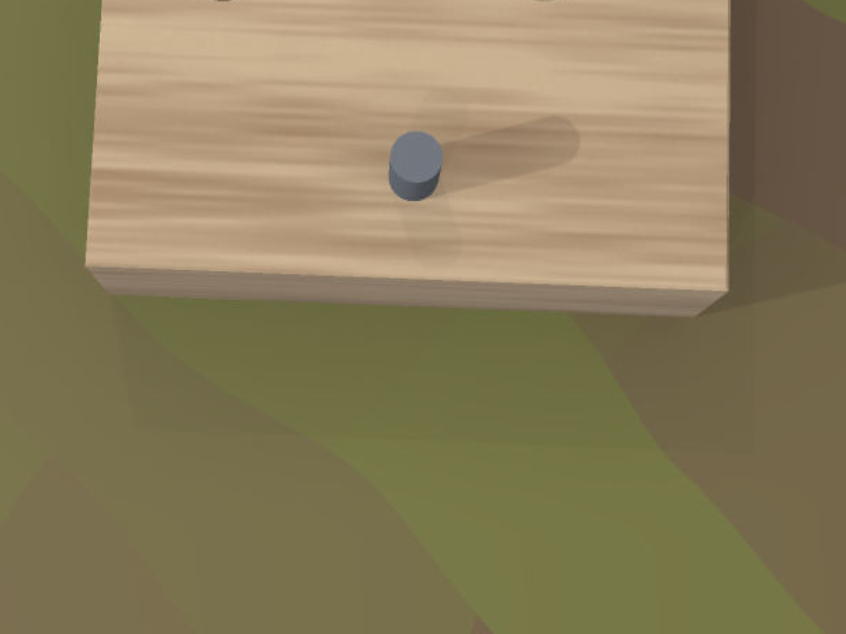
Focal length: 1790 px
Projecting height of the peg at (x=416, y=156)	0.6 inches
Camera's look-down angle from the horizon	81°
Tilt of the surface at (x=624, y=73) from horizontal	0°
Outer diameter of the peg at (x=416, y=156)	0.3 inches
